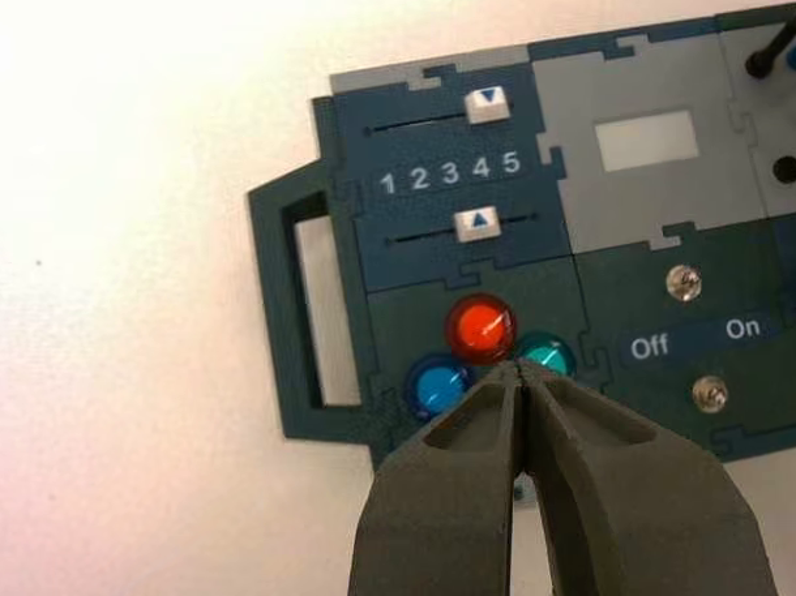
Q: Quick check: width of the red button near (480, 327) (centimetres)? Number only.
A: 3.1
Q: Distance between the red button near (480, 327) and the top switch near (484, 103) please
In centimetres, please. Number only.
A: 10.3
